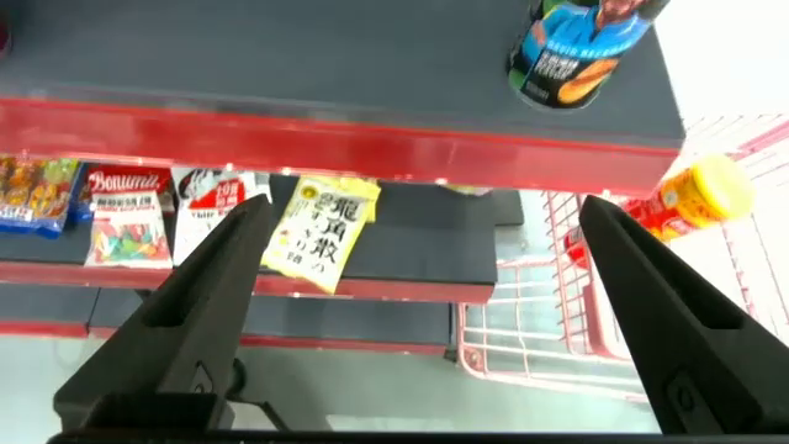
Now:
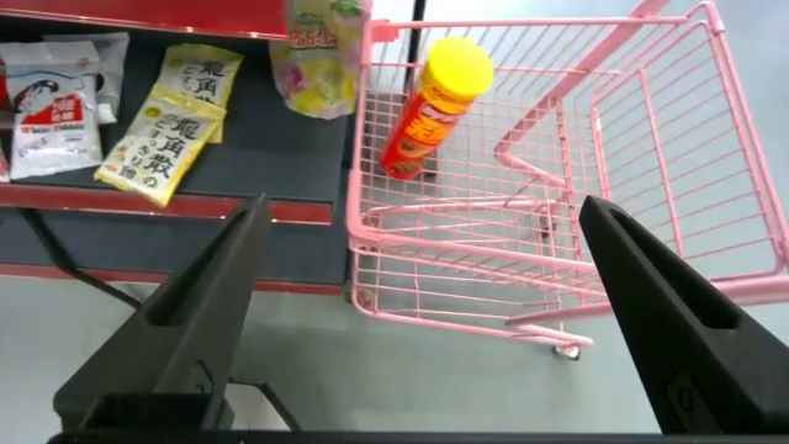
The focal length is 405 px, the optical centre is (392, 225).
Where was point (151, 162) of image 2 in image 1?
[316, 246]
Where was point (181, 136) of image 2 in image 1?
[342, 217]
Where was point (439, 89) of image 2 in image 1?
[707, 210]
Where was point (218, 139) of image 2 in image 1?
[373, 219]
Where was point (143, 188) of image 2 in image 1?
[312, 274]
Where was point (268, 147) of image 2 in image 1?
[422, 225]
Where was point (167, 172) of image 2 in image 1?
[333, 256]
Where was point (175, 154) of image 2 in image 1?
[339, 237]
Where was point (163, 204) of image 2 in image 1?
[331, 289]
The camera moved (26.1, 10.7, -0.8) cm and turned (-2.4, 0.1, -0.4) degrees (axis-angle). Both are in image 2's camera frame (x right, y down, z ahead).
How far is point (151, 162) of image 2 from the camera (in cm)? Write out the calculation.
Same point in image 1: (316, 246)
Lens distortion: small
Without the rotation = (316, 246) rotated by (2.4, -0.1, 0.4) degrees = (315, 228)
Shift in x = 315 − 151 = 164 px
Pixels from centre = 315 − 392 = -77 px
Depth = (focal length × move right − pixels from centre × move ahead) / shift = (405 × 26.1 − (-77) × (-0.8)) / 164 = (10570.5 − 61.6) / 164 = 10508.9 / 164 = 64.1 cm
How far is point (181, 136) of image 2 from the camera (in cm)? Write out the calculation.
Same point in image 1: (342, 217)
Lens distortion: small
Without the rotation = (342, 217) rotated by (2.4, -0.1, 0.4) degrees = (341, 200)
Shift in x = 341 − 181 = 160 px
Pixels from centre = 341 − 392 = -51 px
Depth = (focal length × move right − pixels from centre × move ahead) / shift = (405 × 26.1 − (-51) × (-0.8)) / 160 = (10570.5 − 40.8) / 160 = 10529.7 / 160 = 65.8 cm
